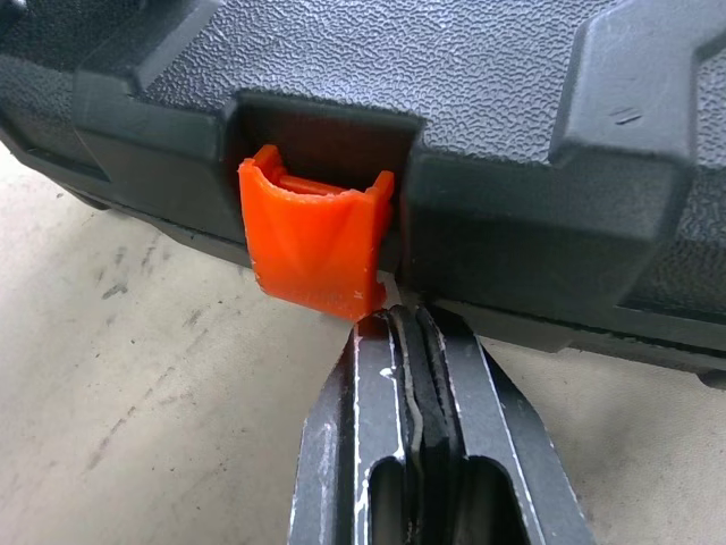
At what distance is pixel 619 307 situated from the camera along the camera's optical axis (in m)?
0.070

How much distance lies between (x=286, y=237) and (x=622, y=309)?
0.056 meters

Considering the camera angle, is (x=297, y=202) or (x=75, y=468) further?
(x=75, y=468)

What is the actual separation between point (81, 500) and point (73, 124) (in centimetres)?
9.4

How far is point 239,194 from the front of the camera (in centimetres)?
8.4

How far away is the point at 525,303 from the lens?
0.078m

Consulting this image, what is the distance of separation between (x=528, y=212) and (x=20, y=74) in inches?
3.92

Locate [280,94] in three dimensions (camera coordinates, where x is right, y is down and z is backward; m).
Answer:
(-0.013, -0.029, -0.072)

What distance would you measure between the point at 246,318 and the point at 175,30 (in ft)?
0.240

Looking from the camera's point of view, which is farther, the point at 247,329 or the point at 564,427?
the point at 247,329

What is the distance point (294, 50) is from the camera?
77 millimetres

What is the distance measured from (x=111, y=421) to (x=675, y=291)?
0.438 ft

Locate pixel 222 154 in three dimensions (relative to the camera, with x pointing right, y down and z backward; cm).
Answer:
(-2.3, -2.1, -7.6)

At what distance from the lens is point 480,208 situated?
0.064m

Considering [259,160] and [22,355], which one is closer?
[259,160]

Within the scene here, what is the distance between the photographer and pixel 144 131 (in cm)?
7.8

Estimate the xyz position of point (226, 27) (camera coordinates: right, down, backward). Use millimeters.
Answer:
(-25, -47, -83)

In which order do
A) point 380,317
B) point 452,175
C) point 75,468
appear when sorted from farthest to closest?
point 75,468, point 380,317, point 452,175

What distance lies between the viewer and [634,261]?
0.203 ft

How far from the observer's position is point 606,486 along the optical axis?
0.091 m

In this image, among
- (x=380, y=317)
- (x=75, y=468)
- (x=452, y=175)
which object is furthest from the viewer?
(x=75, y=468)

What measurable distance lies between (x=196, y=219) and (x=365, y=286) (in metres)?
0.042

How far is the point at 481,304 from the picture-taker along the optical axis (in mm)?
79
